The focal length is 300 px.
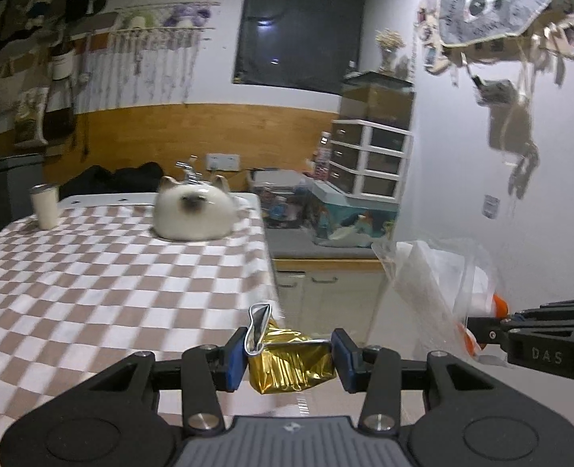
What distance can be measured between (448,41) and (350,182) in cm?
64.7

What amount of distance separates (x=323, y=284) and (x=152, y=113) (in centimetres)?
119.9

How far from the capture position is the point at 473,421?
0.158ft

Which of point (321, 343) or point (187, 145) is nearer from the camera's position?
point (321, 343)

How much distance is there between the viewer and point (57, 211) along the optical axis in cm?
58.5

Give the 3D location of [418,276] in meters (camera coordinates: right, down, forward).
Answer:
(0.076, 0.024, 0.160)

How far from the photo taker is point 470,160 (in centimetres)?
72.9

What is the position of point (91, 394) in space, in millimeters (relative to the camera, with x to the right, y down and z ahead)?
(-53, 41, 58)

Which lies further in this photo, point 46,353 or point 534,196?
point 534,196

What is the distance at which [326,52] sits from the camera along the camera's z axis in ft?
4.738

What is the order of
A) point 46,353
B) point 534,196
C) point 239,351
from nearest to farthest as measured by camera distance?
point 239,351 < point 46,353 < point 534,196

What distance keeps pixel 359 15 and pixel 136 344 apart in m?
1.906

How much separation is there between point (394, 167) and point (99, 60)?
158.0 centimetres

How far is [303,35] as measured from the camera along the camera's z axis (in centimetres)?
139.4

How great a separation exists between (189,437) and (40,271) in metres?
0.529

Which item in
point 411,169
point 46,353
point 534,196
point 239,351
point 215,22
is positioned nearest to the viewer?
point 239,351

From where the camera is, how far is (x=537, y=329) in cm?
10.5

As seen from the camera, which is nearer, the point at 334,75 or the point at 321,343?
the point at 321,343

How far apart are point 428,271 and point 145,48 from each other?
165.5cm

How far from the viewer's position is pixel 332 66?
1471 millimetres

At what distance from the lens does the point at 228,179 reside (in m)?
1.521

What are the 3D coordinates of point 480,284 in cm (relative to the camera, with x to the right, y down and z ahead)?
(11.7, 2.8, 15.1)

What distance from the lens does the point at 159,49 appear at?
4.021ft
